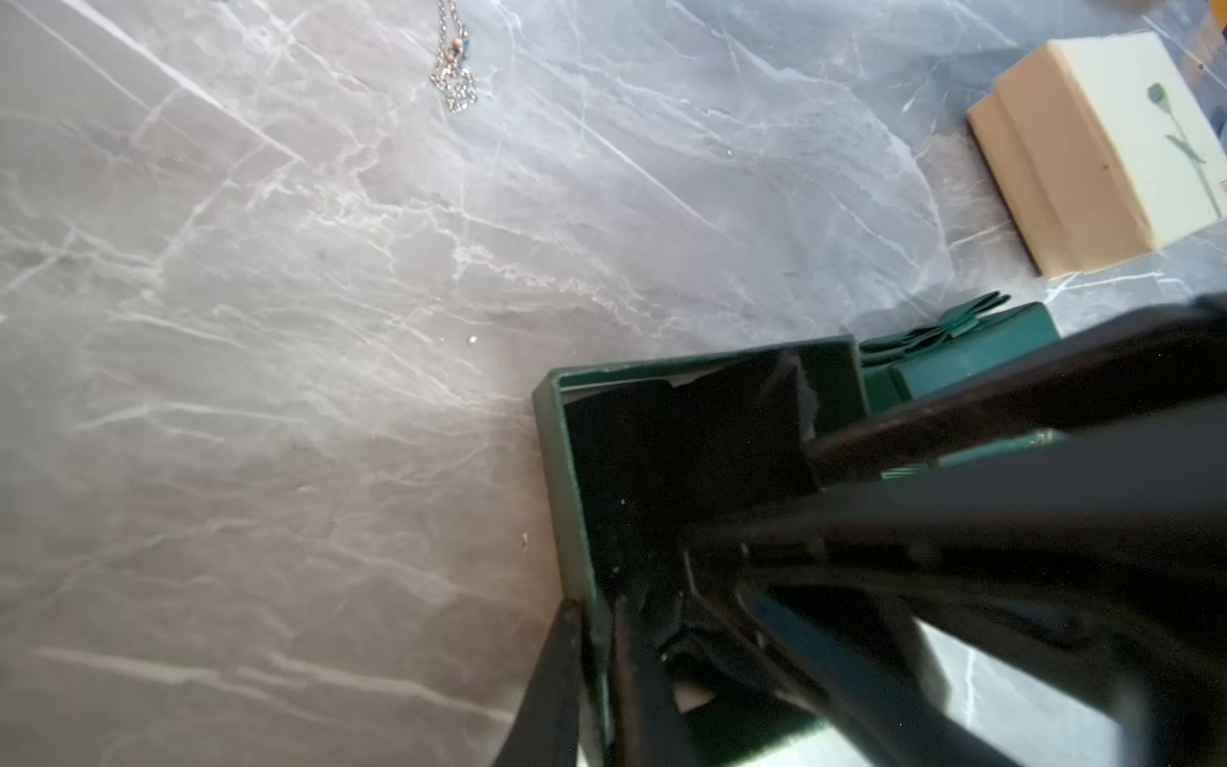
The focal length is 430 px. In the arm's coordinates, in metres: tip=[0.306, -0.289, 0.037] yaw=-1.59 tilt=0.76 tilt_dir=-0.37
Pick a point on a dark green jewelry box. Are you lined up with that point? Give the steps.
Dark green jewelry box: at (564, 478)
Spot straight below the gripper: (601, 619)
Error right in the picture ≈ -0.008 m
Error up in the picture ≈ 0.028 m
Picture right, in the arm's axes = (cos(yaw), sin(yaw)) = (cos(-1.59), sin(-1.59)) = (-0.019, -1.000)
Picture up, in the arm's axes = (-sin(yaw), cos(yaw)) = (1.000, -0.019)
Move = error right × picture right + error up × picture up = -0.008 × (-0.019, -1.000) + 0.028 × (1.000, -0.019) = (0.028, 0.007) m
New position = tip + move = (0.306, -0.289) + (0.028, 0.007) = (0.334, -0.282) m
Length of the move = √(0.028² + 0.007²) = 0.029 m
Lined up (within 0.02 m)? 0.029 ≥ 0.02, so no
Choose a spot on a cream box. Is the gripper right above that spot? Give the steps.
Cream box: at (1095, 152)
Spot straight below the gripper: (601, 619)
Error right in the picture ≈ 0.197 m
Error up in the picture ≈ 0.145 m
Picture right, in the arm's axes = (cos(yaw), sin(yaw)) = (cos(-1.59), sin(-1.59)) = (-0.019, -1.000)
Picture up, in the arm's axes = (-sin(yaw), cos(yaw)) = (1.000, -0.019)
Move = error right × picture right + error up × picture up = 0.197 × (-0.019, -1.000) + 0.145 × (1.000, -0.019) = (0.141, -0.200) m
New position = tip + move = (0.306, -0.289) + (0.141, -0.200) = (0.447, -0.489) m
Length of the move = √(0.141² + (-0.200)²) = 0.245 m
Lined up (within 0.02 m)? 0.245 ≥ 0.02, so no
